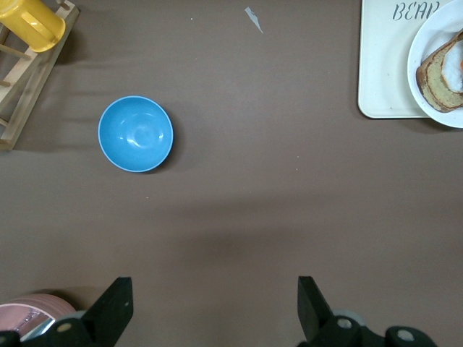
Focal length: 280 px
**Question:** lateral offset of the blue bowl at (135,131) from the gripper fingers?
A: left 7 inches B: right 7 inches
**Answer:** A

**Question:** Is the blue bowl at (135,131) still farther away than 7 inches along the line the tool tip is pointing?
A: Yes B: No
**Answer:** A

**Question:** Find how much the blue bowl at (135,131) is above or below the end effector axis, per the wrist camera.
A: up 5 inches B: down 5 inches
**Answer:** A

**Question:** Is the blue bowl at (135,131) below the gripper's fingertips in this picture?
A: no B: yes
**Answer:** A

